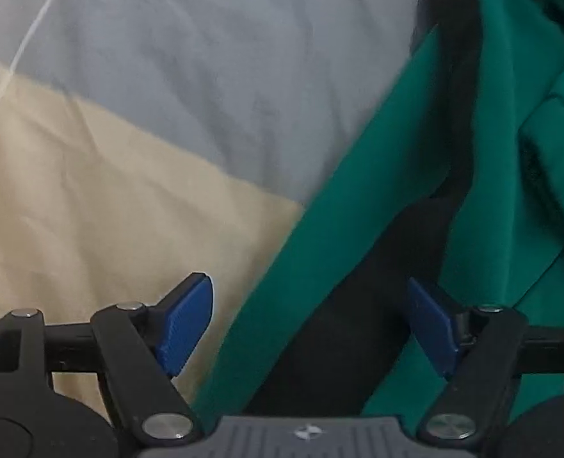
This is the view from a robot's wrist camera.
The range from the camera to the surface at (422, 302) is 12.7 centimeters.
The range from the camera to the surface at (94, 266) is 17.8 centimeters.
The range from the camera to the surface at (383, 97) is 23.5 centimeters.
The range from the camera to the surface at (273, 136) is 21.2 centimeters.
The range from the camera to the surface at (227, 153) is 20.4 centimeters.
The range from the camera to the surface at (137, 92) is 19.3 centimeters.
